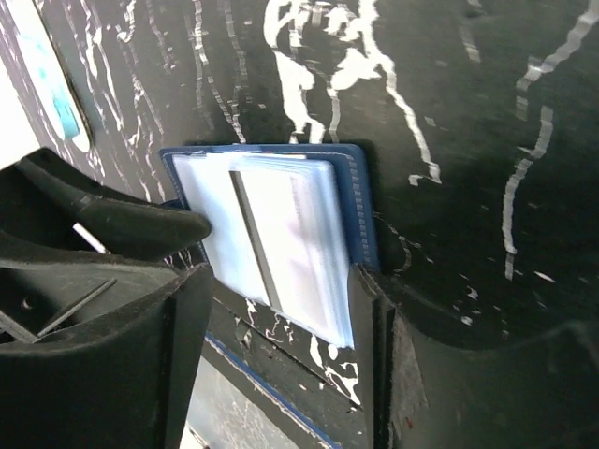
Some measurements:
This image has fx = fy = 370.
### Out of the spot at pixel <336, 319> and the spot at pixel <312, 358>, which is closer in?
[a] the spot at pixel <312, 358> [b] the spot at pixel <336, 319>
[b] the spot at pixel <336, 319>

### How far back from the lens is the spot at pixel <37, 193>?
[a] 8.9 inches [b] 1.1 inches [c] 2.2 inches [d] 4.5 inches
[a] 8.9 inches

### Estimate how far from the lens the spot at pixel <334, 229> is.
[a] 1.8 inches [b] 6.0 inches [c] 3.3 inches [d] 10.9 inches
[b] 6.0 inches

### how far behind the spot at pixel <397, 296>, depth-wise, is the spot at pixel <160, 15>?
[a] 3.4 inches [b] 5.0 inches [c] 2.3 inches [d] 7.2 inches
[a] 3.4 inches

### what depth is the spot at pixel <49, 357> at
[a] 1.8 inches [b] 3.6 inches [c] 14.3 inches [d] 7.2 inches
[a] 1.8 inches

